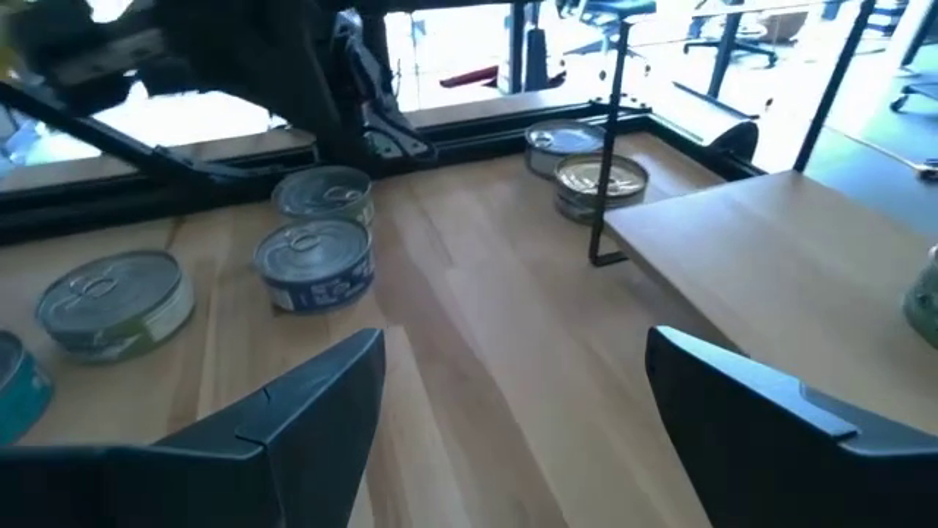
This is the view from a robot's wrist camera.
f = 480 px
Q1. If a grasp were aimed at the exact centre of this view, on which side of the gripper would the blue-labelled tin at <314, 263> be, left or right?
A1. left

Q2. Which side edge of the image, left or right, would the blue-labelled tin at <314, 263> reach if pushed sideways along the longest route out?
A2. right

